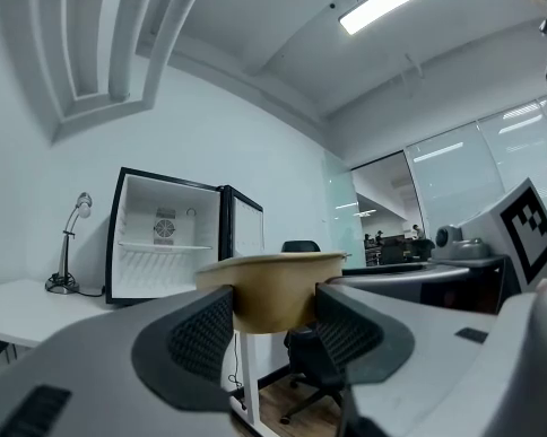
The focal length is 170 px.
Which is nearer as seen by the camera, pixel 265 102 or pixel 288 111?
pixel 265 102

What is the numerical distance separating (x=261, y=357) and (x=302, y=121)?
107.29 inches

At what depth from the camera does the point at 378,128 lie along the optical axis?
2186mm

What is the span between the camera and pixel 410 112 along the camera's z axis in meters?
1.796

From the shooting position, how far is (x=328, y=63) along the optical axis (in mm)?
1732

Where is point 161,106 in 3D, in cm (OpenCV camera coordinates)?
(-78.2, -76.2, 90.2)

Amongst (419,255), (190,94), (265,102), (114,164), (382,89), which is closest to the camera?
(114,164)

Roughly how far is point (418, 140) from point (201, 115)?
8.738 feet

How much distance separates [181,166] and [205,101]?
66.3 cm

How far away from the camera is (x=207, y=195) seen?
2.409 ft

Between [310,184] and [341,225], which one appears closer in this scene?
[310,184]

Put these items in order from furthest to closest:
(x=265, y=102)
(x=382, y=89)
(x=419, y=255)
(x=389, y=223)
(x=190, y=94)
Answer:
(x=389, y=223) → (x=382, y=89) → (x=265, y=102) → (x=419, y=255) → (x=190, y=94)

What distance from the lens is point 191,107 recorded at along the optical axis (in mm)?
1057

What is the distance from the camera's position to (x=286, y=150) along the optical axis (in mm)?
1714

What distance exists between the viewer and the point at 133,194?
2.042 feet

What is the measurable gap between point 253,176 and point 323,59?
1.983 m

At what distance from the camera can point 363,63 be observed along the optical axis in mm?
1660

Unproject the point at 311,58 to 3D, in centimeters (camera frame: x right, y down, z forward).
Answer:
(51.0, -209.5, 166.1)

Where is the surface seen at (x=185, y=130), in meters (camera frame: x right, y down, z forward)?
(-0.609, -0.604, 1.008)

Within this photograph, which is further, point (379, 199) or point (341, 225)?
point (379, 199)

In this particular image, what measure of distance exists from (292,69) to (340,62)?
0.688m

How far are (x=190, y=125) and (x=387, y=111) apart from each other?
108.02 inches

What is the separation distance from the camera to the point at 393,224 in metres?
2.744
